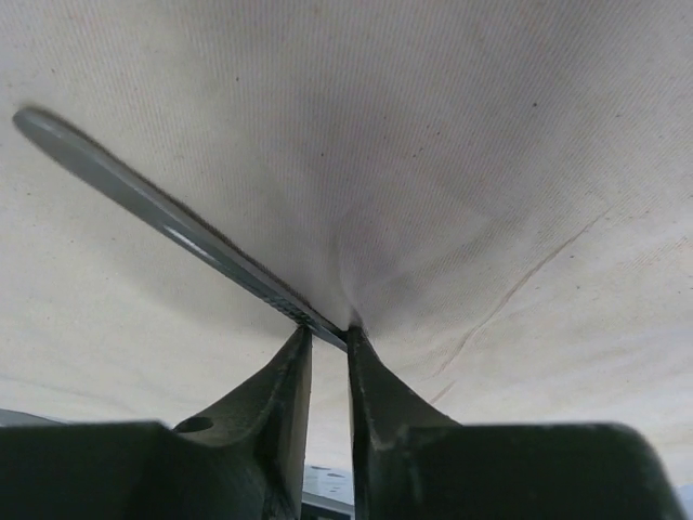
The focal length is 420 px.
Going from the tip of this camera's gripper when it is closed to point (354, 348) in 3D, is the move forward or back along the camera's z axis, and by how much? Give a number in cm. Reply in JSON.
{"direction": "back", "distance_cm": 2.6}

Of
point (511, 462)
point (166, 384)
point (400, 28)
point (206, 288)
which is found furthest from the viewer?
point (166, 384)

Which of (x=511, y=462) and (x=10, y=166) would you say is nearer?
(x=511, y=462)

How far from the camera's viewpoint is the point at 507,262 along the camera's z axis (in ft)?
0.360

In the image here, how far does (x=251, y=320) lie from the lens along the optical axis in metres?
0.139

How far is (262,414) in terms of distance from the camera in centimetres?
7.7

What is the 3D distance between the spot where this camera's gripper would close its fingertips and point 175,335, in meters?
0.056

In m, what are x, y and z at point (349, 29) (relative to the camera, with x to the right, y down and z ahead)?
(-0.001, -0.036, 0.064)

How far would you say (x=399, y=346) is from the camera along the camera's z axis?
5.93 inches

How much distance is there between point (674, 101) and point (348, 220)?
65 mm

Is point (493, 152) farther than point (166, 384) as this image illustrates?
No

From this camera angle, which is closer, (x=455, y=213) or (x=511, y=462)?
(x=511, y=462)

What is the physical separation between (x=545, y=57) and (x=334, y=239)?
5.9 cm

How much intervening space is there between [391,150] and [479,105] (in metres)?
0.018

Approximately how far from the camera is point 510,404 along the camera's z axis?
0.195m

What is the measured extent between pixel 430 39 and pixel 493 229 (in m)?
0.048

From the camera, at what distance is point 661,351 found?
5.74 inches

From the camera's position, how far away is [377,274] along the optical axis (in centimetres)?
11.6

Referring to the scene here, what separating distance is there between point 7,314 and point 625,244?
19.2cm

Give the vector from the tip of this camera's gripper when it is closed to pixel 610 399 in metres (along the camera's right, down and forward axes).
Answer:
(0.121, 0.035, 0.036)

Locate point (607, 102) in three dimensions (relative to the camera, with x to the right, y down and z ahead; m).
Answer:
(0.044, -0.028, 0.072)

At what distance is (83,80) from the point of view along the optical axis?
0.241 feet

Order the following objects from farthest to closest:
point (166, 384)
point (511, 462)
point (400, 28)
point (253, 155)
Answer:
point (166, 384) > point (253, 155) > point (400, 28) > point (511, 462)

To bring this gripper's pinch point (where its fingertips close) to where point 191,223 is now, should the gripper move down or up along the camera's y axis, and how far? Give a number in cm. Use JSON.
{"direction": "up", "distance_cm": 3.4}

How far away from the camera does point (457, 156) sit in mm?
83

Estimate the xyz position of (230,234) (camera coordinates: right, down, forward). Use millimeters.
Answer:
(-31, -7, 105)
